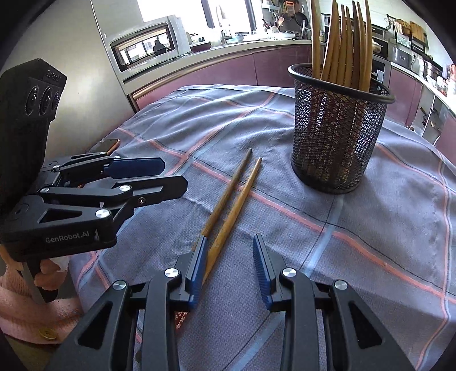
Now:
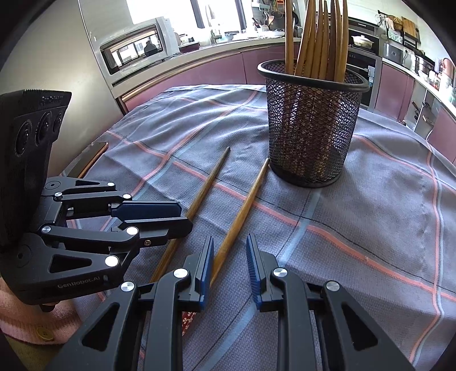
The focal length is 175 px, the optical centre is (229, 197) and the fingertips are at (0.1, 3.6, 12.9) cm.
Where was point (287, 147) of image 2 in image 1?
[313, 153]
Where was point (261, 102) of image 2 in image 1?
[280, 104]
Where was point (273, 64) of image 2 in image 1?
[300, 68]
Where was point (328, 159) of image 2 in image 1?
[352, 166]
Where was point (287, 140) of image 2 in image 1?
[313, 146]
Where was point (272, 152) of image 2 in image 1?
[296, 157]
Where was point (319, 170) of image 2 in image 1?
[343, 177]
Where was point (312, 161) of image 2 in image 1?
[337, 167]
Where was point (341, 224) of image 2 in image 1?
[364, 230]
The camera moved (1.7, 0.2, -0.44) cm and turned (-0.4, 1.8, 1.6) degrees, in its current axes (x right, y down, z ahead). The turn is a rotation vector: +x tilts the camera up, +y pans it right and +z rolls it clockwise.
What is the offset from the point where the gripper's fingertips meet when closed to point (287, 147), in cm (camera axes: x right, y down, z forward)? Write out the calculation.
In image 1: (313, 153)
Lens distortion: too large to triangulate
Depth ≈ 13.6 cm
Right of the camera ≈ 4.9 cm
Down from the camera ≈ -4.2 cm
Offset = (right, down, depth) - fingertips = (4.9, -4.2, 13.6) - (0.1, 3.6, 12.9) = (4.8, -7.8, 0.7) cm
Between the fingers? no
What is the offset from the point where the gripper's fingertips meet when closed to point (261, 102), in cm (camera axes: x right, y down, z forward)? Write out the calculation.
In image 1: (280, 104)
Lens distortion: too large to triangulate
Depth ≈ 26.0 cm
Right of the camera ≈ 5.5 cm
Down from the camera ≈ -16.0 cm
Offset = (right, down, depth) - fingertips = (5.5, -16.0, 26.0) - (0.1, 3.6, 12.9) = (5.4, -19.6, 13.1) cm
Between the fingers? no
